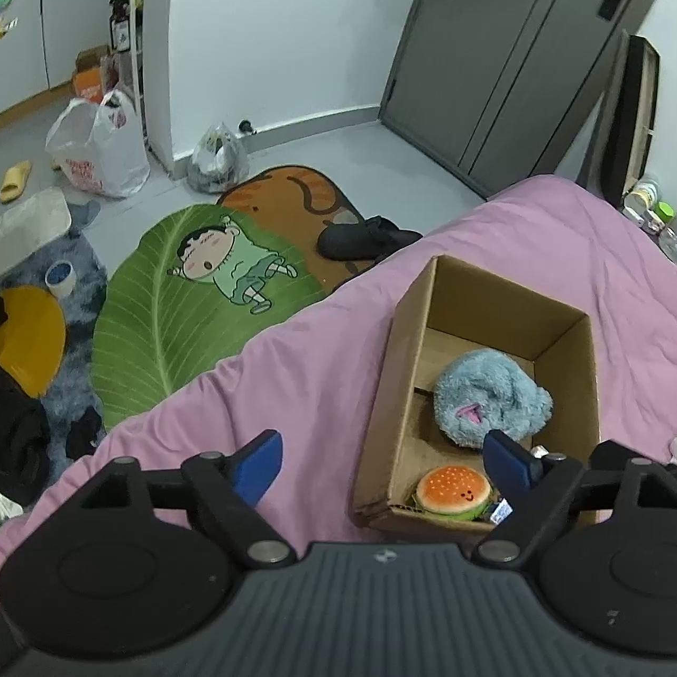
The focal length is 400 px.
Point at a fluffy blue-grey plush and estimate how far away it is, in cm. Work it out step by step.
Location: (483, 386)
Edge pixels: (454, 441), (520, 368)
Apparent span = √((520 - 454)² + (441 - 368)²) = 98 px
Physical span ≈ 7.4 cm
Depth = focal length × physical span / apparent span = 400 × 7.4 / 98 = 30.2 cm
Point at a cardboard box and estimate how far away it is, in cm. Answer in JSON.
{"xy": [457, 308], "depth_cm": 34.6}
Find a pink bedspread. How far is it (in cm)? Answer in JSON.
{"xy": [671, 374], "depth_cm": 44.3}
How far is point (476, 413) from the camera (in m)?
0.294
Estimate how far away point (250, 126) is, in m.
1.083
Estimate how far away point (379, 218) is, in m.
1.003
